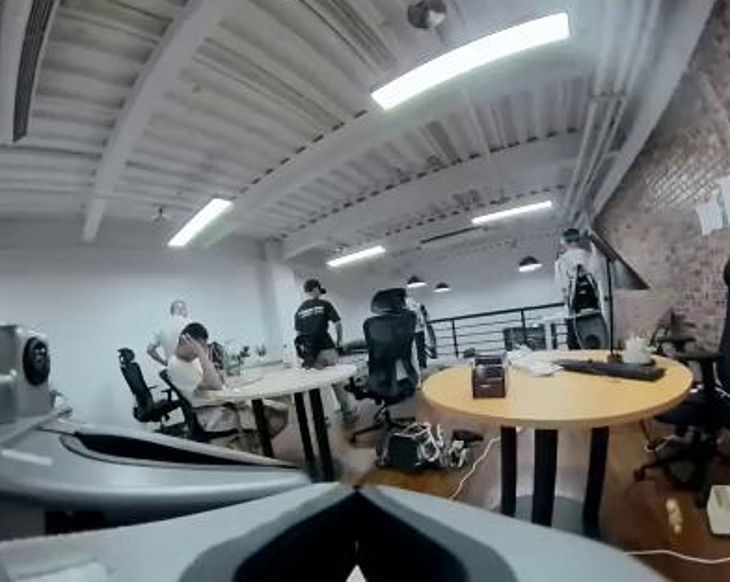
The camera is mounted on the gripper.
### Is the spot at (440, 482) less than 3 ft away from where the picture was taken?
no

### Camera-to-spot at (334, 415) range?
~10.6 ft

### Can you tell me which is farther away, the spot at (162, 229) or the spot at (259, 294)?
the spot at (259, 294)

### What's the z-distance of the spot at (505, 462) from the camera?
~3.6 ft

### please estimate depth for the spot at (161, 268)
~11.8 ft

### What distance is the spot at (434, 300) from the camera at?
~19.7 ft

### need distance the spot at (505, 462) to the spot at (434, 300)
~16.4 ft

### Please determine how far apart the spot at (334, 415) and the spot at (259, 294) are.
~9.3 ft

